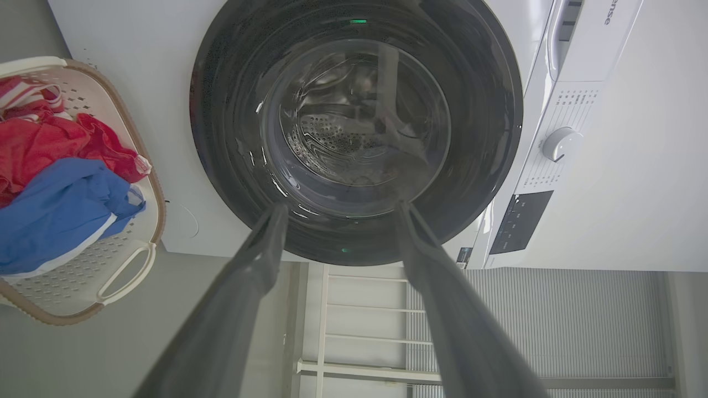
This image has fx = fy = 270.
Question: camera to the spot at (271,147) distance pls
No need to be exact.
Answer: 19 inches.

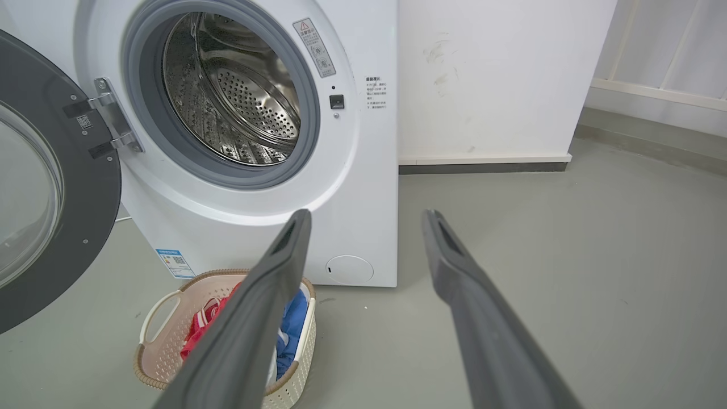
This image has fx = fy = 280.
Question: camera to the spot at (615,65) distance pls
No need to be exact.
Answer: 49 inches.

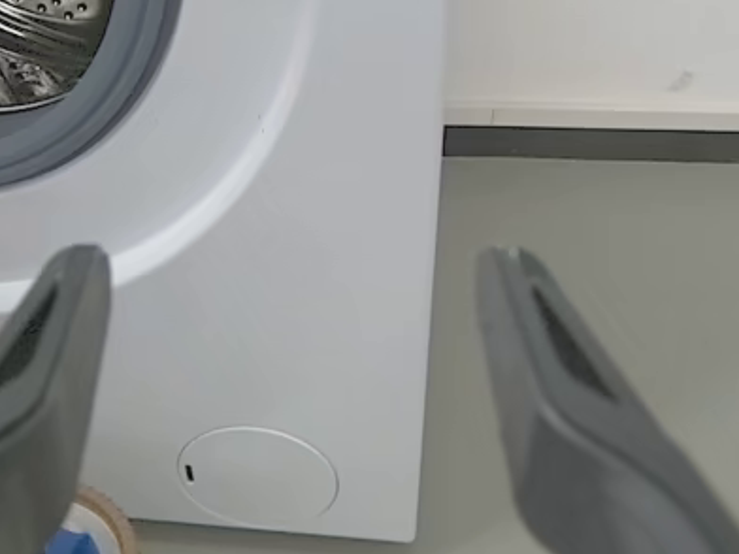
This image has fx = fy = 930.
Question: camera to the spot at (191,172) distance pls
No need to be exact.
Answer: 20 inches.

